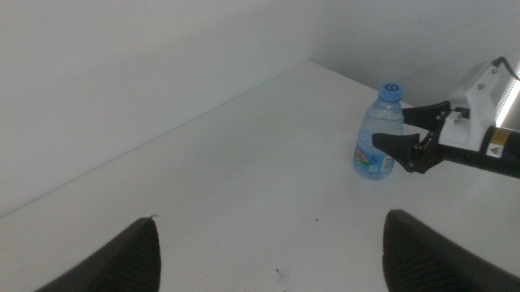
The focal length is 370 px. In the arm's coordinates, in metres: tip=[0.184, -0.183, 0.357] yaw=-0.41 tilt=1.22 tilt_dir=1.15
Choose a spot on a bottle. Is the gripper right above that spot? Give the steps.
Bottle: pixel (383, 120)
Spot straight below the gripper: below the image
Gap right in the image ≈ 0.178 m
Gap up in the image ≈ 0.348 m
Image right, in the arm's axes = (cos(yaw), sin(yaw)) = (cos(-0.41), sin(-0.41)) = (0.917, -0.399)
Image up, in the arm's axes = (-sin(yaw), cos(yaw)) = (0.399, 0.917)
Move = gap right × image right + gap up × image up = 0.178 × (0.917, -0.399) + 0.348 × (0.399, 0.917) = (0.302, 0.248) m
Target = tip + move = (0.184, -0.183) + (0.302, 0.248) = (0.486, 0.065) m
Length of the move = √(0.302² + 0.248²) = 0.391 m
Lined up (within 0.02 m)? 0.391 ≥ 0.02, so no
